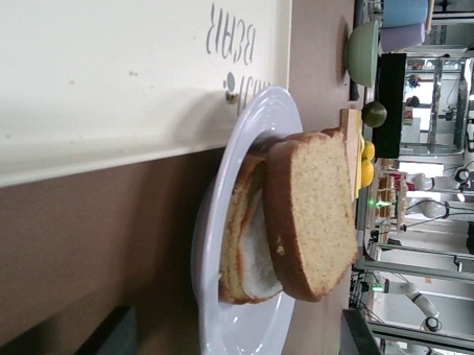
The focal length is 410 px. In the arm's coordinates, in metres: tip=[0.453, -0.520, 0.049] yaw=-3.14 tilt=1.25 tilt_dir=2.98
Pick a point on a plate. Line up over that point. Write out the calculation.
Plate: pixel (243, 336)
Where the gripper would land: (124, 312)
Gap right in the image ~ 0.100 m
Gap up in the image ~ -0.075 m
Image right, in the arm's axes = (cos(yaw), sin(yaw)) = (cos(-3.14), sin(-3.14)) = (-1.000, -0.002)
Image up, in the arm's axes = (-sin(yaw), cos(yaw)) = (0.002, -1.000)
Move = gap right * image right + gap up * image up = 0.100 * (-1.000, -0.002) + (-0.075) * (0.002, -1.000) = (-0.100, 0.075) m
Goal = tip + move = (0.453, -0.520) + (-0.100, 0.075) = (0.353, -0.445) m
Distance to move = sqrt((-0.100)**2 + 0.075**2) = 0.125 m
Lined up already (within 0.02 m)? 0.125 >= 0.02, so no
